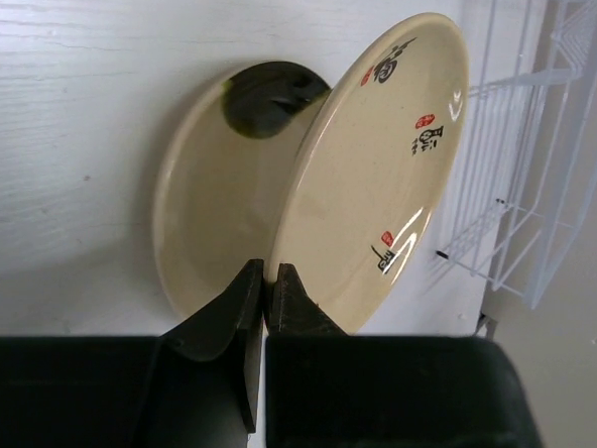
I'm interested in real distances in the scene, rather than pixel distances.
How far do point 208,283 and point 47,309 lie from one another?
0.078 metres

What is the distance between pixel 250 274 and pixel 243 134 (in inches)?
3.97

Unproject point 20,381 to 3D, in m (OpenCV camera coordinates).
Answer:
(-0.023, 0.013, 0.032)

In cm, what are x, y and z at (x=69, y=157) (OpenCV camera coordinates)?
(-8.9, -2.6, 15.0)

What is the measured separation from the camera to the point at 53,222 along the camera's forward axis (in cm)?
15.2

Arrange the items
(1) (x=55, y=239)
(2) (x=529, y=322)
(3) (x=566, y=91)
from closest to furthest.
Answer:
1. (1) (x=55, y=239)
2. (3) (x=566, y=91)
3. (2) (x=529, y=322)

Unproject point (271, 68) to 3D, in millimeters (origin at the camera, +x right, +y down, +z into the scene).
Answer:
(-13, -77, 196)

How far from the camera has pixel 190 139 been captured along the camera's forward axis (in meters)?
0.177

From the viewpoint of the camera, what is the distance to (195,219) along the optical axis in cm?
19.8

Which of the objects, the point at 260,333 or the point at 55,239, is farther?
the point at 55,239

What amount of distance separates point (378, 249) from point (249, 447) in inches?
7.48

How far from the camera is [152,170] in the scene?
0.179m

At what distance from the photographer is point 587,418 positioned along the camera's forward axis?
0.818 meters

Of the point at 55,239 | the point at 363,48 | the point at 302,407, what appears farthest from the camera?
the point at 363,48

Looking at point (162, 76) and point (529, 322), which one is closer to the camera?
point (162, 76)

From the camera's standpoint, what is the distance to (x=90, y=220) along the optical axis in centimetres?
16.3

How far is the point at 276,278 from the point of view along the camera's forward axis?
0.130 metres

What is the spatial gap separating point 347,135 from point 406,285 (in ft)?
1.035

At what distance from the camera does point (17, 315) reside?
15.0 centimetres

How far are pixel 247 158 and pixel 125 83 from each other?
0.073 m

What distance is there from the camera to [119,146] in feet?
0.538

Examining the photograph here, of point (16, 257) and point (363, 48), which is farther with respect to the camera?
point (363, 48)

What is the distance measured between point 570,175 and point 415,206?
2.030ft
